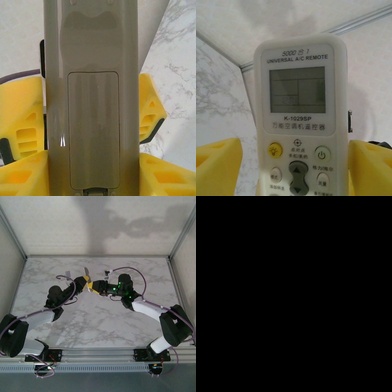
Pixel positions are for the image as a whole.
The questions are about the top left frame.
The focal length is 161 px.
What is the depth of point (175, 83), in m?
0.414
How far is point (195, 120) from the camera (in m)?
0.322
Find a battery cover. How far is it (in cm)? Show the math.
Location: (93, 130)
Edges: (93, 72), (95, 186)
Apparent size = sqrt((95 - 93)^2 + (186 - 72)^2) = 114 px
Actual size: about 5.7 cm
Depth = focal length * actual size / apparent size = 161 * 5.7 / 114 = 8.1 cm
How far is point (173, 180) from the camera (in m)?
0.062
